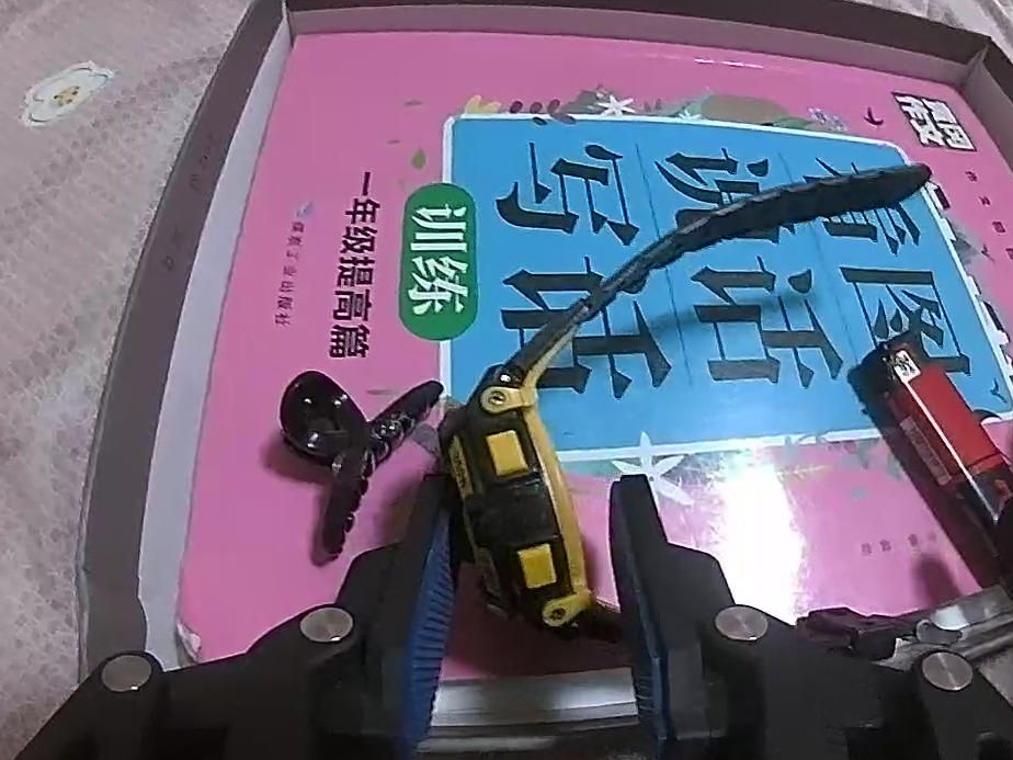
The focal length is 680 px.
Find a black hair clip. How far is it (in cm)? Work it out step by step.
Pixel: (323, 422)
Endpoints: (279, 407), (374, 469)
Apparent size = √((374 − 279)² + (469 − 407)²) = 113 px
True size ≈ 2.3 cm
Depth = focal length × true size ÷ apparent size = 680 × 2.3 ÷ 113 = 13.8 cm
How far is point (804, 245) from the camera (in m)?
0.190
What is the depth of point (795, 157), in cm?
21.2
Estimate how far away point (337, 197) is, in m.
0.183
